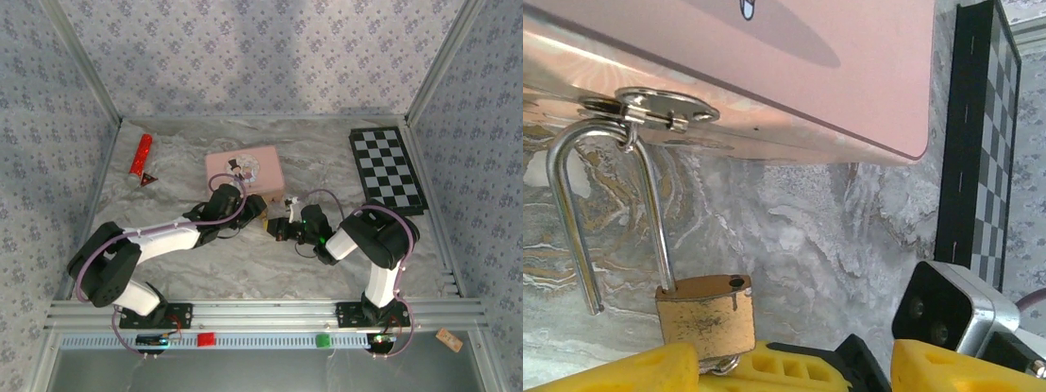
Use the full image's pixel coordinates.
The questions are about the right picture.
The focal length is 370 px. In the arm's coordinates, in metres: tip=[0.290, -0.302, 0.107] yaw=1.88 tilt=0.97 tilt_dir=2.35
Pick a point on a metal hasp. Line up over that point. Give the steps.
Metal hasp: at (656, 103)
Spot straight below the gripper: (704, 331)
Offset right in the picture ≈ -0.028 m
Offset up in the picture ≈ 0.061 m
Picture right, in the arm's axes = (cos(yaw), sin(yaw)) = (cos(1.88), sin(1.88)) = (-0.304, 0.953)
Picture up, in the arm's axes = (-sin(yaw), cos(yaw)) = (-0.953, -0.304)
Move = offset right × picture right + offset up × picture up = -0.028 × (-0.304, 0.953) + 0.061 × (-0.953, -0.304) = (-0.050, -0.045) m
Target = tip + move = (0.290, -0.302) + (-0.050, -0.045) = (0.240, -0.347) m
Distance to move = √((-0.050)² + (-0.045)²) = 0.067 m
Already lined up (within 0.02 m)? 0.067 ≥ 0.02, so no
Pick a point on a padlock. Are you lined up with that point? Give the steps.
Padlock: at (705, 316)
Spot straight below the gripper: (704, 331)
Offset right in the picture ≈ 0.001 m
Offset up in the picture ≈ 0.005 m
Picture right, in the arm's axes = (cos(yaw), sin(yaw)) = (cos(1.88), sin(1.88)) = (-0.304, 0.953)
Picture up, in the arm's axes = (-sin(yaw), cos(yaw)) = (-0.953, -0.304)
Move = offset right × picture right + offset up × picture up = 0.001 × (-0.304, 0.953) + 0.005 × (-0.953, -0.304) = (-0.005, -0.001) m
Target = tip + move = (0.290, -0.302) + (-0.005, -0.001) = (0.285, -0.303) m
Distance to move = √((-0.005)² + (-0.001)²) = 0.005 m
Lined up (within 0.02 m)? 0.005 < 0.02, so yes
